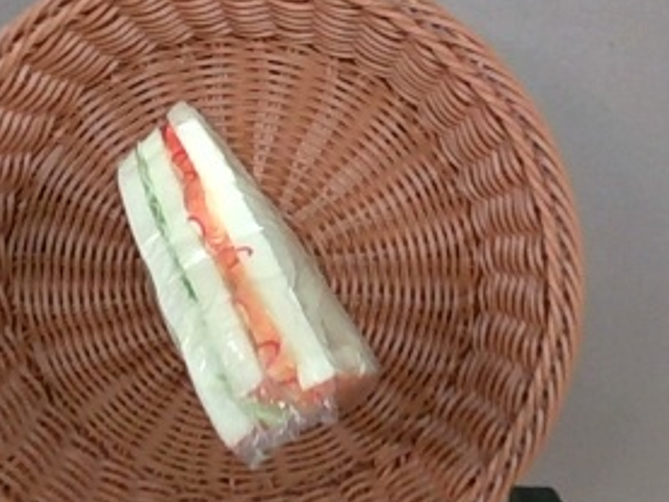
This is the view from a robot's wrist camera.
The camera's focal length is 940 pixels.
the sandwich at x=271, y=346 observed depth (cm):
33.3
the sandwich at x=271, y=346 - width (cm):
5.9
